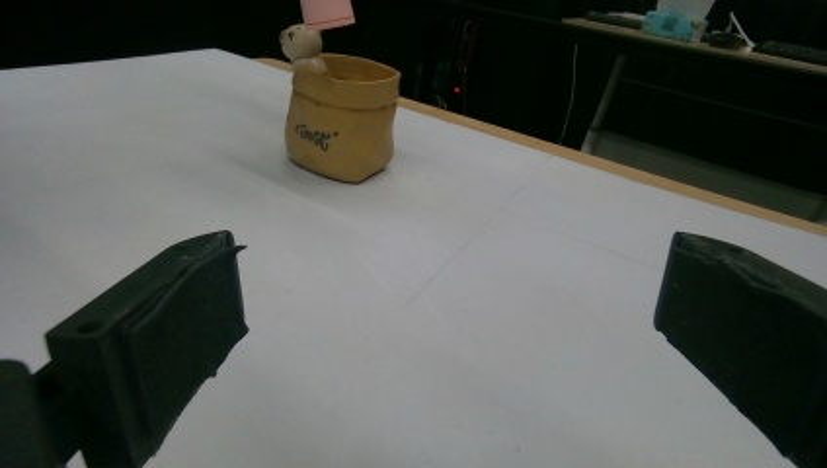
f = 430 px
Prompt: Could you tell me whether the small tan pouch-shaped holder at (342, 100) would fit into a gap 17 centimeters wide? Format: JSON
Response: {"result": true}

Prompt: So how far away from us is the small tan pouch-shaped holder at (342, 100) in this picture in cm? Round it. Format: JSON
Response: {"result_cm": 28}

